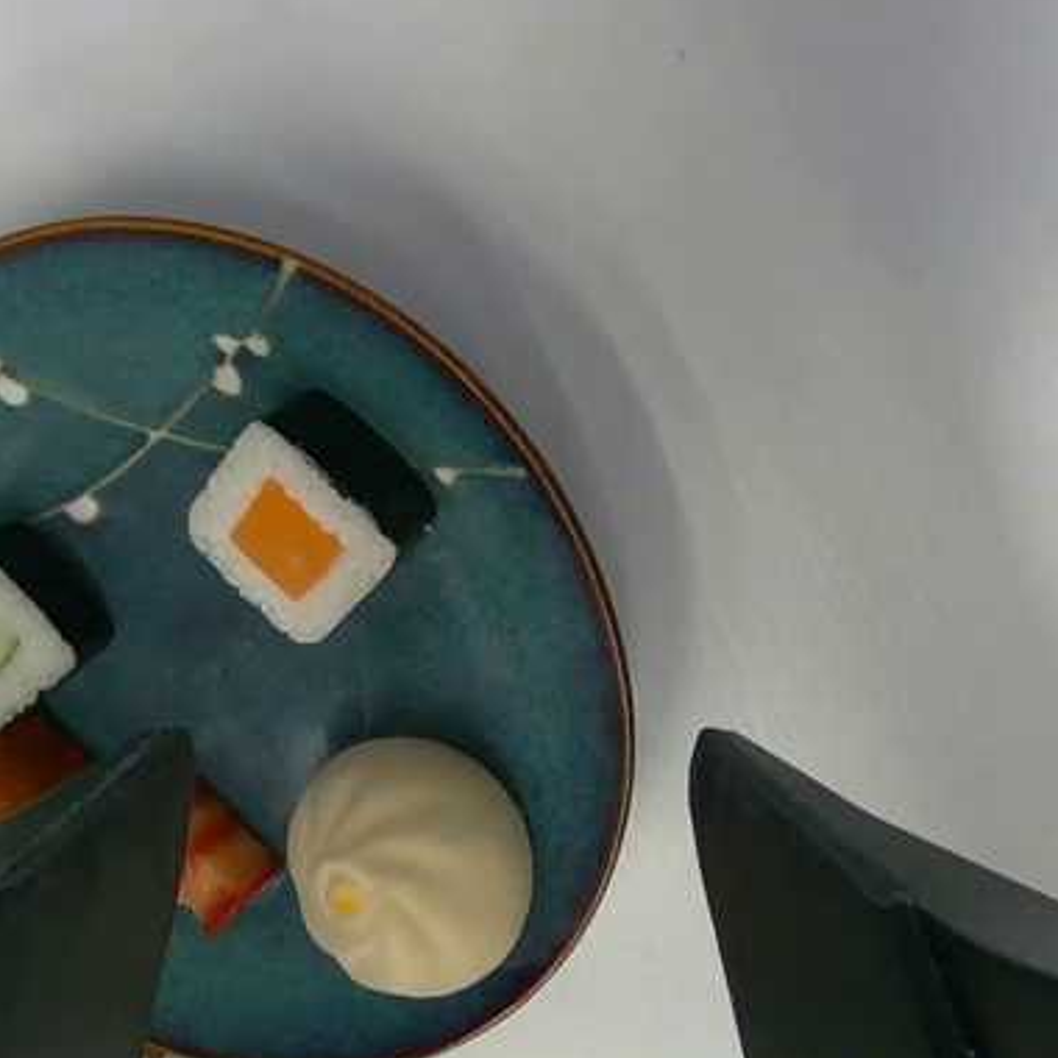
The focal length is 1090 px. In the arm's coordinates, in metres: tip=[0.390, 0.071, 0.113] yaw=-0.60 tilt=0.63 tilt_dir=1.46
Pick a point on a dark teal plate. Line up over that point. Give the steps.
Dark teal plate: pixel (480, 650)
Going straight down, the gripper lands at: (566, 595)
Error right in the image ≈ -0.022 m
Error up in the image ≈ -0.017 m
Image right, in the arm's axes = (cos(yaw), sin(yaw)) = (cos(-0.60), sin(-0.60)) = (0.825, -0.565)
Image up, in the arm's axes = (-sin(yaw), cos(yaw)) = (0.565, 0.825)
Move = error right × image right + error up × image up = -0.022 × (0.825, -0.565) + (-0.017) × (0.565, 0.825) = (-0.028, -0.002) m
Goal = tip + move = (0.390, 0.071) + (-0.028, -0.002) = (0.362, 0.069) m
Length of the move = √((-0.028)² + (-0.002)²) = 0.028 m
Lined up before the move (within 0.02 m)? 0.028 ≥ 0.02, so no
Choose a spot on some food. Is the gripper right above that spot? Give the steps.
Food: pixel (405, 850)
Going straight down, the gripper lands at: (566, 595)
Error right in the image ≈ -0.029 m
Error up in the image ≈ -0.053 m
Image right, in the arm's axes = (cos(yaw), sin(yaw)) = (cos(-0.60), sin(-0.60)) = (0.825, -0.565)
Image up, in the arm's axes = (-sin(yaw), cos(yaw)) = (0.565, 0.825)
Move = error right × image right + error up × image up = -0.029 × (0.825, -0.565) + (-0.053) × (0.565, 0.825) = (-0.054, -0.027) m
Goal = tip + move = (0.390, 0.071) + (-0.054, -0.027) = (0.336, 0.044) m
Length of the move = √((-0.054)² + (-0.027)²) = 0.060 m
Lined up (within 0.02 m)? 0.060 ≥ 0.02, so no
